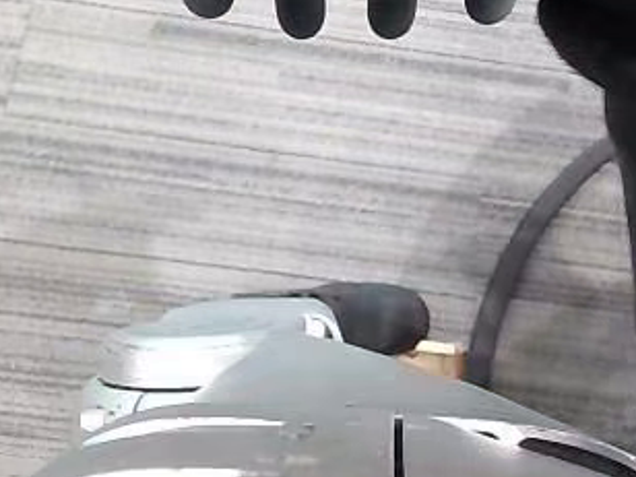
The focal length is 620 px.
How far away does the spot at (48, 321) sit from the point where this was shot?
58.7 cm.

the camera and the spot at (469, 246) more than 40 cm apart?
Yes.

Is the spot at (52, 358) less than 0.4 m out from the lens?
No.

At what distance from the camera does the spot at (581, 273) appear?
58.3 cm.

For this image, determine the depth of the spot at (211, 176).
59.9 cm.

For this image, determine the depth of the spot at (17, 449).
57.8 cm.

